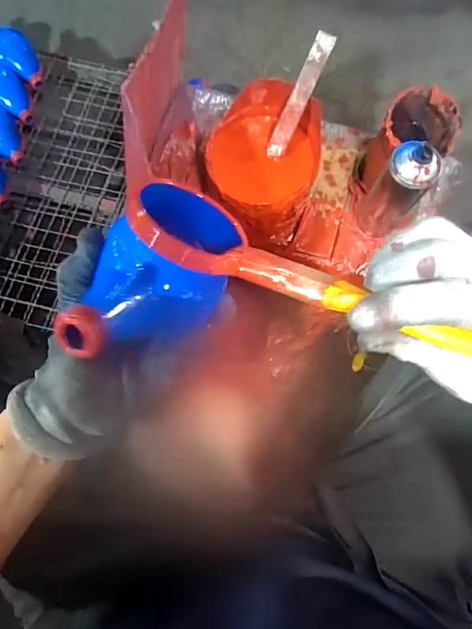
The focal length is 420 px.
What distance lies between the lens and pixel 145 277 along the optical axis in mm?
239

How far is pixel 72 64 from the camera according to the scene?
2.826 feet

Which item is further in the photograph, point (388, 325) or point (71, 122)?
point (71, 122)

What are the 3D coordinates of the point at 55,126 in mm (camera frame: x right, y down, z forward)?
(-357, -371, 832)

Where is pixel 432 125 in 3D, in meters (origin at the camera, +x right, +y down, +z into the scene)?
(0.286, -0.275, 0.613)

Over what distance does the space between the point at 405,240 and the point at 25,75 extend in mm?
855

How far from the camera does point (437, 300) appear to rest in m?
0.201

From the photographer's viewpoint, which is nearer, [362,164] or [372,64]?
[362,164]

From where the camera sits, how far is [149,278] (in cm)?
24.0

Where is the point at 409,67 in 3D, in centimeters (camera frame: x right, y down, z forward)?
(42.2, -60.2, 102.6)

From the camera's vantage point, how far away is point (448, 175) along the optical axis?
0.697 m

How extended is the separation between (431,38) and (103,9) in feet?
2.709

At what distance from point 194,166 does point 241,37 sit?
0.577 m

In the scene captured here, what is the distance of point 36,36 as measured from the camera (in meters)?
0.997

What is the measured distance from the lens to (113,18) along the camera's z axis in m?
1.087

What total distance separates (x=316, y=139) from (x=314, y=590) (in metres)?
0.531

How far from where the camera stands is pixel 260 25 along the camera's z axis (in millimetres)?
1030

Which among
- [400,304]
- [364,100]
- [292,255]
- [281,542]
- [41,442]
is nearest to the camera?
[400,304]

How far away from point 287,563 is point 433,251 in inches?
10.49

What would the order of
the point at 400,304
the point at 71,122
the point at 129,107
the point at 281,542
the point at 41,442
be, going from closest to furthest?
the point at 400,304, the point at 41,442, the point at 281,542, the point at 129,107, the point at 71,122

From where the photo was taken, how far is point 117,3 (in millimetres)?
1071

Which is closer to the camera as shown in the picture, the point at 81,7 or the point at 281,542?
the point at 281,542

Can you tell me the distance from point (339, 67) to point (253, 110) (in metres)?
0.588
